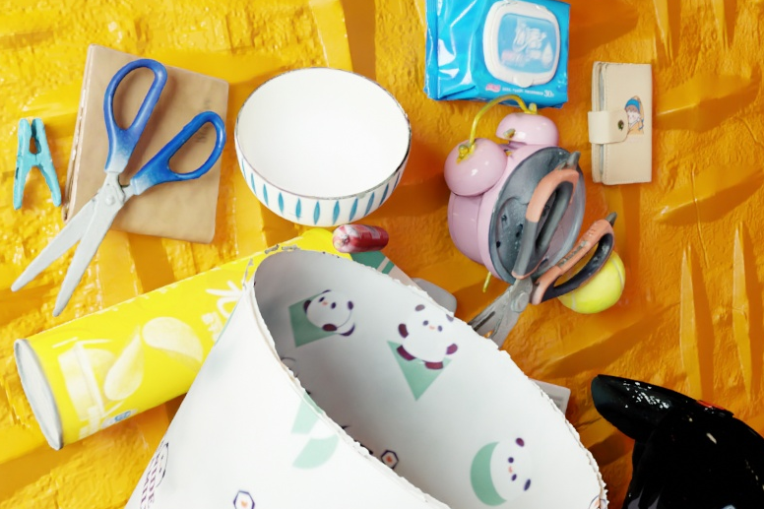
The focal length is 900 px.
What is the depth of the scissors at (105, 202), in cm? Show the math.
Opposite edges: (166, 70), (53, 313)
Actual span parallel to the image plane ≈ 16.6 cm
Span in pixels = √((166 - 53)² + (313 - 70)²) = 268 px
Distance from the camera = focal length × actual span / span in pixels = 900 × 16.6 / 268 = 55.7 cm
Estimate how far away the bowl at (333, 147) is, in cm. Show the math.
Opposite edges: (235, 147), (410, 147)
Actual span parallel to the image plane ≈ 12.0 cm
Span in pixels = 410 - 235 = 175 px
Distance from the camera = focal length × actual span / span in pixels = 900 × 12.0 / 175 = 61.7 cm
